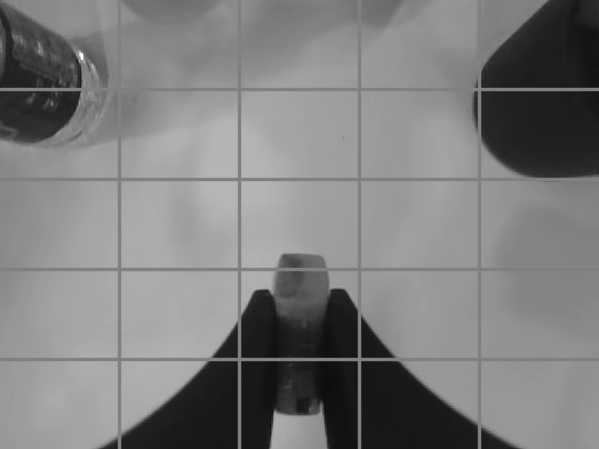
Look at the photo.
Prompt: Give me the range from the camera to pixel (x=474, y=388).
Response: Around 250 millimetres

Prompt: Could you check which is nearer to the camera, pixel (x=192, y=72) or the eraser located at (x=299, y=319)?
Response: The eraser located at (x=299, y=319)

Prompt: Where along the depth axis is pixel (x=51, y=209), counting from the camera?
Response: Around 271 millimetres

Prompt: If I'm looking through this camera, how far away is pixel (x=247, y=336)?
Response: Around 91 millimetres

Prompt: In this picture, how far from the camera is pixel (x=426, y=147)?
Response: Around 250 millimetres

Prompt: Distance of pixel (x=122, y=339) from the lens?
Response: Around 267 millimetres

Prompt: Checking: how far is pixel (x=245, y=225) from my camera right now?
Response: Around 260 millimetres

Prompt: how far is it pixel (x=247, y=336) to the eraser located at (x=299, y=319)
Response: Around 15 millimetres

